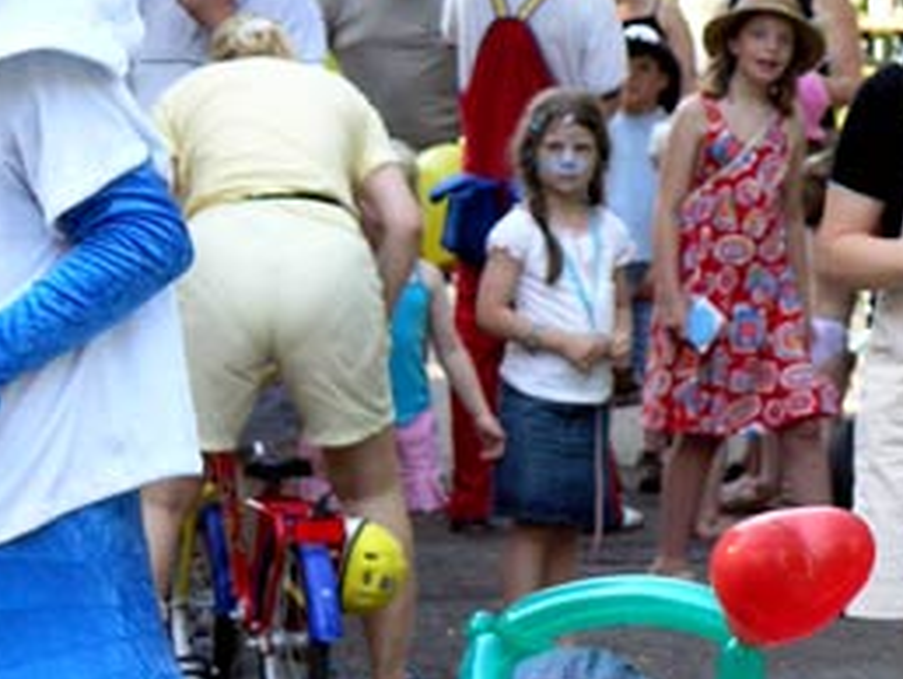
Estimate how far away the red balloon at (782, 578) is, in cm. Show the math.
Edges: (709, 569), (872, 569)
Real size ≈ 17.6 cm
Size in pixels = 872 - 709 = 163 px
Focal length ≈ 4030 px
Distance = focal length × real size / size in pixels = 4030 × 17.6 / 163 = 435.1 cm
